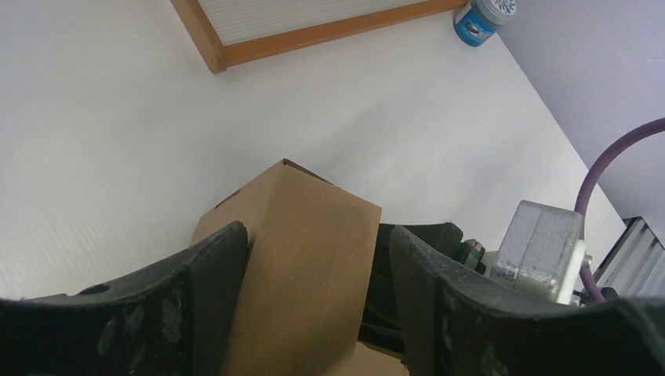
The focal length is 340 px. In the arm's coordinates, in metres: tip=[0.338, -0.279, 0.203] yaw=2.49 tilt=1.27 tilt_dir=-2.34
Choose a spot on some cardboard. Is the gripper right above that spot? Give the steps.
Cardboard: pixel (310, 223)
Spot straight below the gripper: (311, 233)
Offset right in the image ≈ -0.001 m
Offset up in the image ≈ 0.004 m
Image right, in the arm's axes = (cos(yaw), sin(yaw)) = (cos(2.49), sin(2.49)) = (-0.795, 0.606)
Image up, in the arm's axes = (-sin(yaw), cos(yaw)) = (-0.606, -0.795)
Move = offset right · image right + offset up · image up = -0.001 · (-0.795, 0.606) + 0.004 · (-0.606, -0.795) = (-0.002, -0.004) m
Target = tip + move = (0.338, -0.279) + (-0.002, -0.004) = (0.336, -0.283) m
Length of the move = √((-0.002)² + (-0.004)²) = 0.004 m
Lined up (within 0.02 m)? 0.004 < 0.02, so yes
